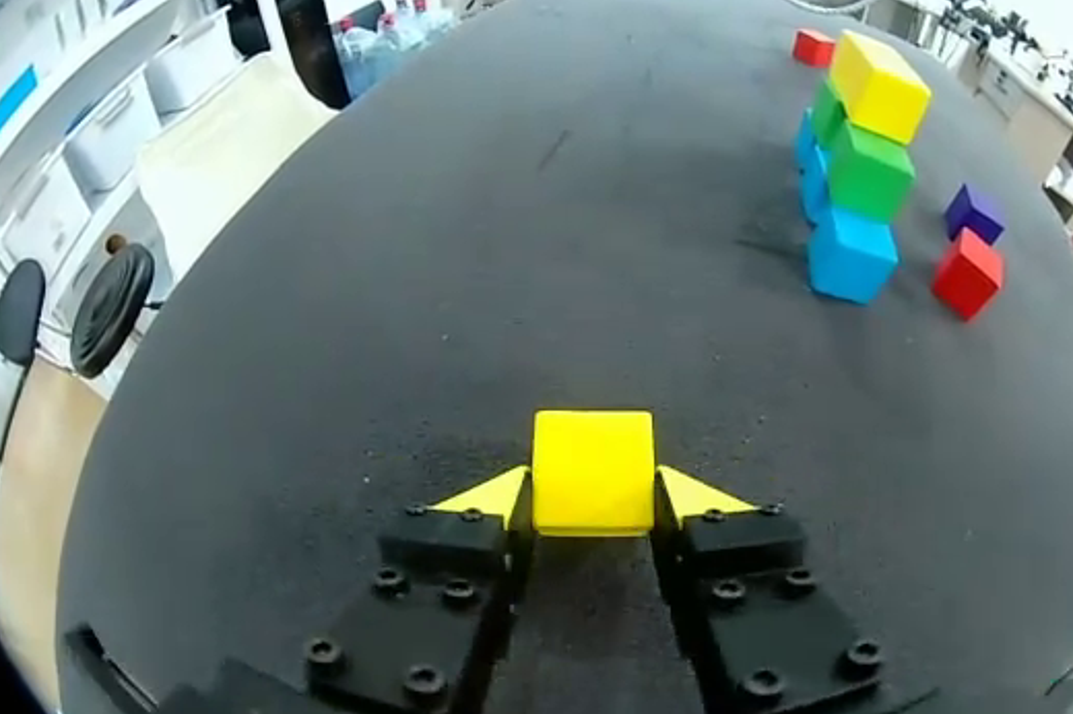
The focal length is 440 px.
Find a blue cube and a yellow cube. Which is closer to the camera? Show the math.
Blue cube: pixel (853, 252), depth ~ 15.1 cm
Yellow cube: pixel (593, 463), depth ~ 10.2 cm
Compare the depths: 10.2 < 15.1
Answer: yellow cube
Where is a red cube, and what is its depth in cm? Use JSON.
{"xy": [964, 258], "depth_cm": 15.2}
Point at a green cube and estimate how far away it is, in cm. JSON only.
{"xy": [871, 174], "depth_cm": 14.3}
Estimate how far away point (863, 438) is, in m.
0.133
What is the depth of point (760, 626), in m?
0.050
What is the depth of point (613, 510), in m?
0.096
